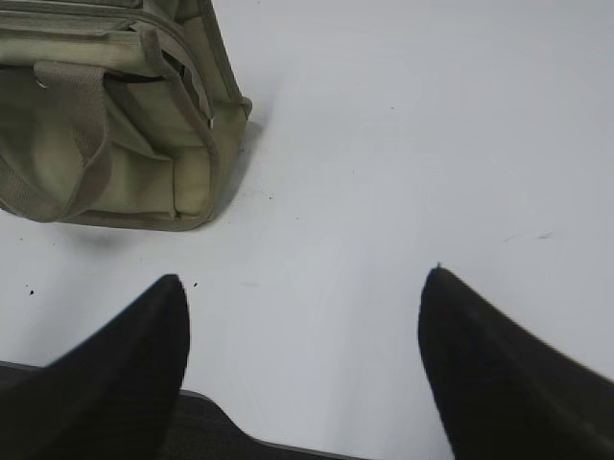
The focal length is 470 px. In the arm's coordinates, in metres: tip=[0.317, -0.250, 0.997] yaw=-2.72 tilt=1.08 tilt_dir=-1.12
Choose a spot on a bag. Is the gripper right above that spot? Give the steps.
Bag: pixel (115, 125)
Going straight down, the gripper lands: below the image
Error right in the image: about -0.139 m
Error up in the image: about 0.209 m
Image right, in the arm's axes = (cos(yaw), sin(yaw)) = (cos(-2.72), sin(-2.72)) = (-0.912, -0.409)
Image up, in the arm's axes = (-sin(yaw), cos(yaw)) = (0.409, -0.912)
Move = error right * image right + error up * image up = -0.139 * (-0.912, -0.409) + 0.209 * (0.409, -0.912) = (0.212, -0.134) m
Target = tip + move = (0.317, -0.250) + (0.212, -0.134) = (0.529, -0.384) m
Length of the move = sqrt(0.212^2 + (-0.134)^2) = 0.251 m
Lined up (within 0.02 m)? 0.251 >= 0.02, so no
